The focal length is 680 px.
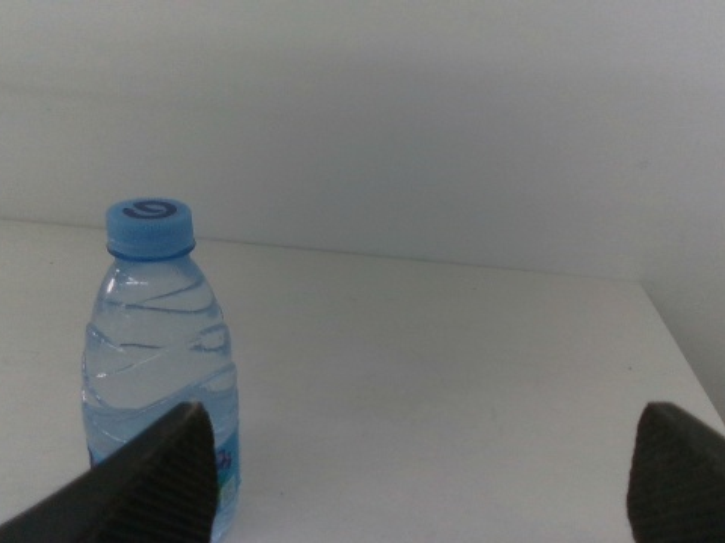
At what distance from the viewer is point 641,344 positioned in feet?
1.778

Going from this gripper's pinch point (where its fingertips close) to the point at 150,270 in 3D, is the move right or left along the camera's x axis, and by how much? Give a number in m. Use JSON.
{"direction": "left", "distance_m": 0.092}

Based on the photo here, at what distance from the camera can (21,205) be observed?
2.203ft

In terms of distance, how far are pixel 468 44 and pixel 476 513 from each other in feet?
1.260

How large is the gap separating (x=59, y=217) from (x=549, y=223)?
470 millimetres

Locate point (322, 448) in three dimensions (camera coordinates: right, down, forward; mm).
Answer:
(-23, 103, 398)

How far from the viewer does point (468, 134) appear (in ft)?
1.984

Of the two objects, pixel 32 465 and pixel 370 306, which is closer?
pixel 32 465

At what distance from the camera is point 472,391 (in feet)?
1.518

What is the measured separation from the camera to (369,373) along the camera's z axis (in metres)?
0.473

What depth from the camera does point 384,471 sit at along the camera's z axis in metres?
0.384

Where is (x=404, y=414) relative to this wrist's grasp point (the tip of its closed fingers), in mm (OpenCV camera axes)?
(16, 58, 315)

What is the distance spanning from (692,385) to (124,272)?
1.343ft

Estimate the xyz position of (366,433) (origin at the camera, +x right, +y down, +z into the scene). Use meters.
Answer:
(0.002, 0.098, 0.413)

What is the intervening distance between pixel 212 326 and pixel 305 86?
1.149 feet

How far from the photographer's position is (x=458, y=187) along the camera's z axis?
2.056 ft

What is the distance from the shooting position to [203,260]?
623 mm

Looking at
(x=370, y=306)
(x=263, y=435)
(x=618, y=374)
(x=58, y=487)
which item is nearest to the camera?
(x=58, y=487)

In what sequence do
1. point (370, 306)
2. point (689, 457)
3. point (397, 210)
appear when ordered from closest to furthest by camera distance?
1. point (689, 457)
2. point (370, 306)
3. point (397, 210)

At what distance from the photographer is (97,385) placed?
11.04 inches

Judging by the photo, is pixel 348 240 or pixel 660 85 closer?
pixel 660 85

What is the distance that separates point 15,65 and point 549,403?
531 millimetres

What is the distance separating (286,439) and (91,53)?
1.306 ft

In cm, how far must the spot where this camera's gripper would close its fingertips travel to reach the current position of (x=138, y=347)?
18.4

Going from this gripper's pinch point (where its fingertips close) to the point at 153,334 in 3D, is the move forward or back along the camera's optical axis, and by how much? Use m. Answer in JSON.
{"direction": "forward", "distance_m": 0.156}

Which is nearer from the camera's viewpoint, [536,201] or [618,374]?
[618,374]

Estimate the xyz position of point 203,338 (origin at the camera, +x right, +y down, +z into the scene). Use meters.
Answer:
(-0.067, 0.028, 0.287)
